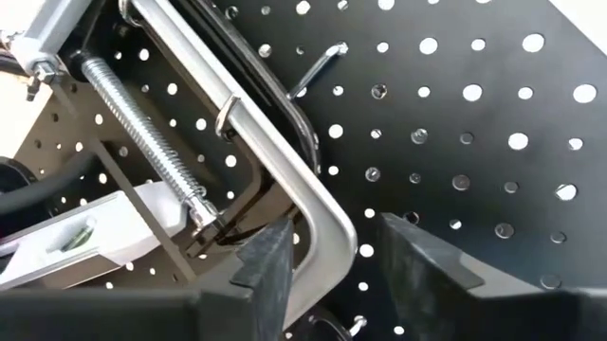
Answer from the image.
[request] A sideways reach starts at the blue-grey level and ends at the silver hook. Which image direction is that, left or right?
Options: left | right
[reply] right
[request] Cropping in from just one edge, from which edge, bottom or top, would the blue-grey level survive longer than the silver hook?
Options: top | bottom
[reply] top
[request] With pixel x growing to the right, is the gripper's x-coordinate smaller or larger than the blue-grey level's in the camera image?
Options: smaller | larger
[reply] larger
